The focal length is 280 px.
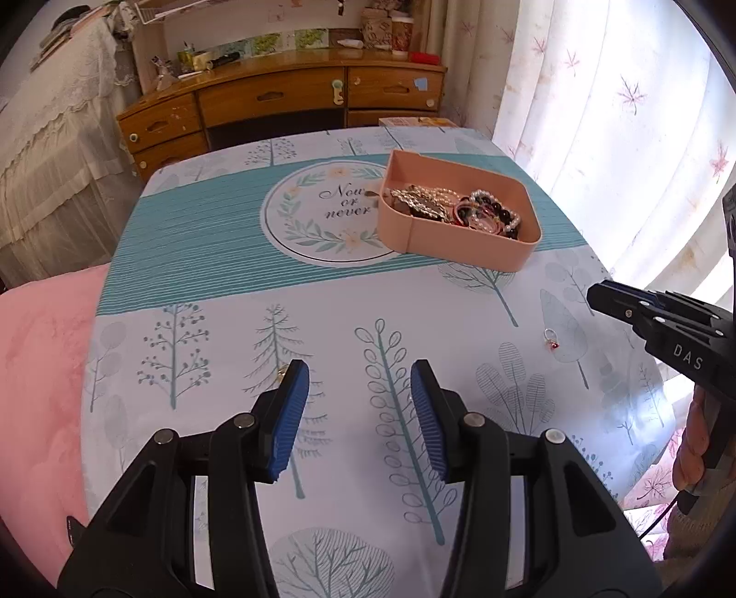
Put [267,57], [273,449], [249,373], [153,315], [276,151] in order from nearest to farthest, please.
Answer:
1. [273,449]
2. [249,373]
3. [153,315]
4. [276,151]
5. [267,57]

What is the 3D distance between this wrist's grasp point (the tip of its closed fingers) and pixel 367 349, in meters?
0.10

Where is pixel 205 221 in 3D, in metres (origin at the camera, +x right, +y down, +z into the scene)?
(-0.194, -0.084, 0.311)

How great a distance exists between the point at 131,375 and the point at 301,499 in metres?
0.19

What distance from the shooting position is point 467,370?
213 mm

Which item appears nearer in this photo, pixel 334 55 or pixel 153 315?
pixel 153 315

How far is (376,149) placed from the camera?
41.6cm

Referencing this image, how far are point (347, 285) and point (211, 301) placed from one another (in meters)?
0.13

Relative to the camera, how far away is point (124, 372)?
7.66 inches

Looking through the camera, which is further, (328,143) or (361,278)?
(328,143)

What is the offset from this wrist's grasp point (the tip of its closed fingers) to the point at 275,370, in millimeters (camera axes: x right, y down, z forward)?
(-67, 30, 81)

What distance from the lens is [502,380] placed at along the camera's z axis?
0.680 ft

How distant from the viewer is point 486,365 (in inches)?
8.50

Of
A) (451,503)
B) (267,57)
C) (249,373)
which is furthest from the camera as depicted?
(267,57)

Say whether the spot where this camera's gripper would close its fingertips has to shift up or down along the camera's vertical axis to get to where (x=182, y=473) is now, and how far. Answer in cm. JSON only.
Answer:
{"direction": "down", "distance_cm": 1.9}

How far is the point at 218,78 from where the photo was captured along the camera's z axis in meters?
0.63

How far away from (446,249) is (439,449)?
0.23m

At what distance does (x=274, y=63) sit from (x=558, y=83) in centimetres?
84.9

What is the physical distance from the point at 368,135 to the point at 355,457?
1.560ft

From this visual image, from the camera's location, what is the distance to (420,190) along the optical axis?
13.38 inches

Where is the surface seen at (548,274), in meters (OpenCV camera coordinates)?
(0.218, -0.017, 0.277)

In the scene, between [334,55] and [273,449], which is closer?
[273,449]

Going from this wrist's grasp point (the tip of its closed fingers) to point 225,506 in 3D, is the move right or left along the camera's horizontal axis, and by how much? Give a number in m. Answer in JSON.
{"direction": "left", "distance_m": 0.030}

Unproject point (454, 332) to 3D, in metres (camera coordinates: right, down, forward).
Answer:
(0.081, 0.038, 0.234)

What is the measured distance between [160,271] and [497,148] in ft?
1.93

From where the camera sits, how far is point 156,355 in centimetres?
20.9

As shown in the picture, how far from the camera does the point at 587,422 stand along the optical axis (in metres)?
0.18
